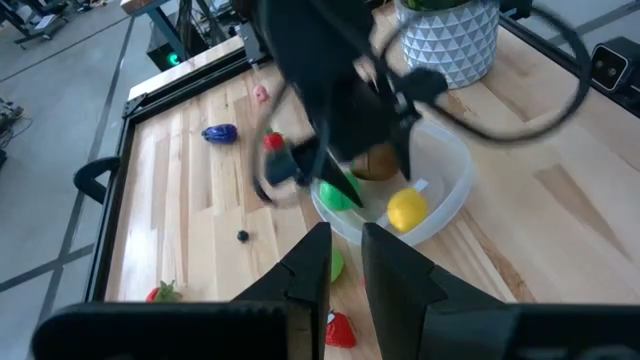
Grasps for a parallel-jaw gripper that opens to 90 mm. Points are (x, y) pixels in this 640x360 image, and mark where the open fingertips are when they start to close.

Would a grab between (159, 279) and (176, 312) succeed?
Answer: Yes

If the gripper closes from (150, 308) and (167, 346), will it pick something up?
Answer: No

